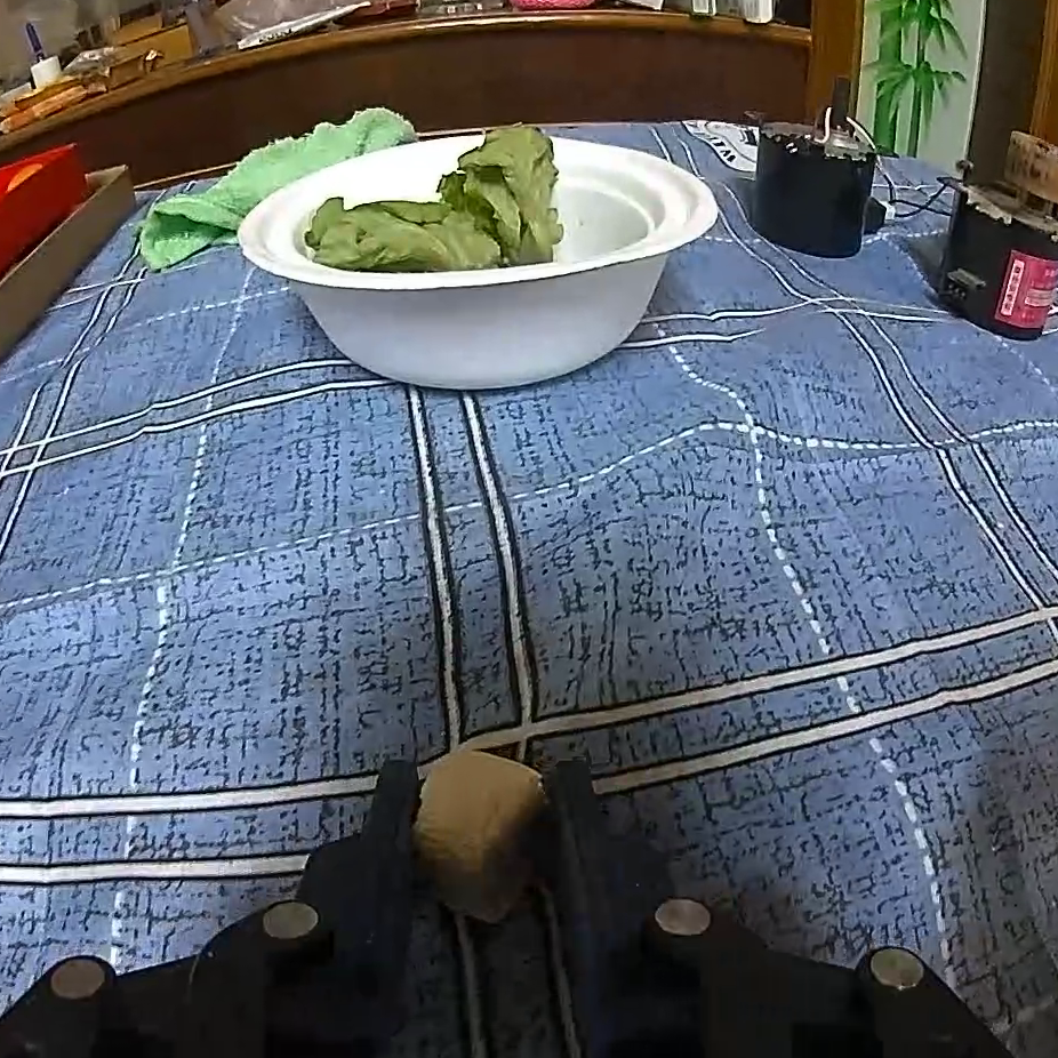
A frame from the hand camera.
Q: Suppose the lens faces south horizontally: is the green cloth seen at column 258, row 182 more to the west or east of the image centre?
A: East
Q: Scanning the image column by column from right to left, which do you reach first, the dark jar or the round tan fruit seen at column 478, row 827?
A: The dark jar
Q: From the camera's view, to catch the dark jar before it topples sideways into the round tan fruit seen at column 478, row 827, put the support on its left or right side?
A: Left
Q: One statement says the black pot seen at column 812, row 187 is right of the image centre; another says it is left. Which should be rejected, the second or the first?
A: The second
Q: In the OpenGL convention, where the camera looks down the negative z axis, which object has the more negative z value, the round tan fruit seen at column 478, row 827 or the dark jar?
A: The dark jar
